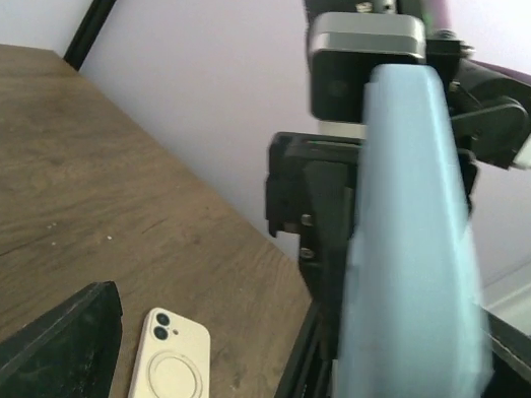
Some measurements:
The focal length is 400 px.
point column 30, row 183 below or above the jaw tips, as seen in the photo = Above
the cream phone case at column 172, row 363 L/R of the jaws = Left
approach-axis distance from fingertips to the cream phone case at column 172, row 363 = 0.19 m
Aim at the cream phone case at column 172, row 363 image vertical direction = Down
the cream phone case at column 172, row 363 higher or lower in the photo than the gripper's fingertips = Lower
